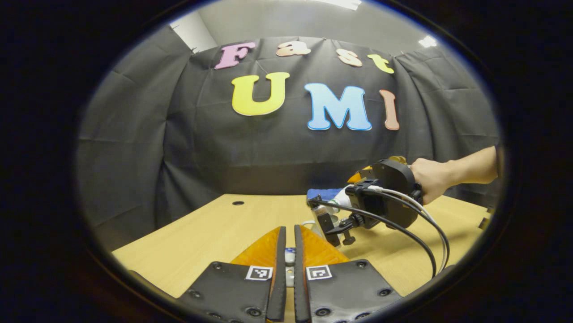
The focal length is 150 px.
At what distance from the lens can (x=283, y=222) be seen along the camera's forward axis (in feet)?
1.495

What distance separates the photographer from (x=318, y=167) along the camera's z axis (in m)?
0.753

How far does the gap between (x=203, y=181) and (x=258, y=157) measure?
405mm

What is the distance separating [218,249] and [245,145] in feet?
1.993

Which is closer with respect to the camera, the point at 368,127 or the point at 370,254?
the point at 370,254

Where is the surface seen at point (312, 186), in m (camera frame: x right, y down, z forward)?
(0.140, 0.139, 0.771)

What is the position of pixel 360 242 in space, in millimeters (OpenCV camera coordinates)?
(194, 234, 288)

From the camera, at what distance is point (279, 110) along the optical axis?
0.745 meters

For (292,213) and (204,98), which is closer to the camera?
(292,213)

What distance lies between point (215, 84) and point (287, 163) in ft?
2.535

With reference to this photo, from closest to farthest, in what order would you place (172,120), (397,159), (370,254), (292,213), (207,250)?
(370,254), (207,250), (292,213), (397,159), (172,120)

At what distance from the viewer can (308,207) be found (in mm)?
589

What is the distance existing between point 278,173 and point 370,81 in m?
0.941

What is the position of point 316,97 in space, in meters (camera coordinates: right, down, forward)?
(0.173, -0.441, 0.729)

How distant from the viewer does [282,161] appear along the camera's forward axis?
2.490ft

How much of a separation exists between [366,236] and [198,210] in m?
0.654

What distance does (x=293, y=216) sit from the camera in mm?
510

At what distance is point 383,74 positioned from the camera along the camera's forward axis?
0.682 metres

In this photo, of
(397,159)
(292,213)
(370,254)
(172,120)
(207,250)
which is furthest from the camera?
(172,120)

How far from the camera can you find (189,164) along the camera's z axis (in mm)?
741

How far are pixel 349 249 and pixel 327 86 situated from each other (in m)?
0.896

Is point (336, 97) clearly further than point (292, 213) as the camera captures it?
Yes

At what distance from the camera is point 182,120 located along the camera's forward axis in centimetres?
71.4
